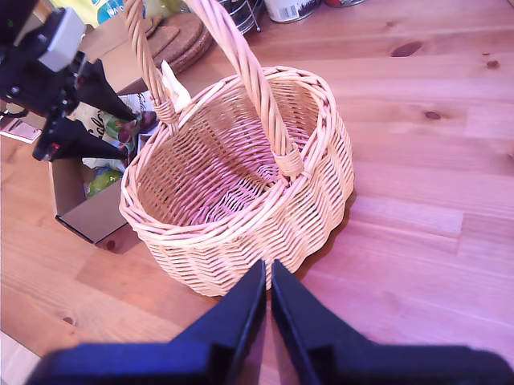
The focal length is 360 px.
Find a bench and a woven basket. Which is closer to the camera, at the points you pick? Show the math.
Bench: pixel (418, 160), depth: about 38.3 cm
Woven basket: pixel (241, 185), depth: about 43.1 cm
Compare the depths: 38.3 < 43.1
Closer: bench
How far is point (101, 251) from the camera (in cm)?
46.7
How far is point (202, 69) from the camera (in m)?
0.654
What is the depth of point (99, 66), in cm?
45.2
